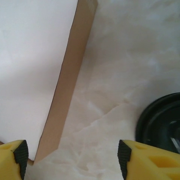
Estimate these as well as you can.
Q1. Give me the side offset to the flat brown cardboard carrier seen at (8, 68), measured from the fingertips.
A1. left: 0.080 m

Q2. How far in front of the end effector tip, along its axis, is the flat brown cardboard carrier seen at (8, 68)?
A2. 0.111 m

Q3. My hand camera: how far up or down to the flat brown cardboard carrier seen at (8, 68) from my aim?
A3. up: 0.019 m

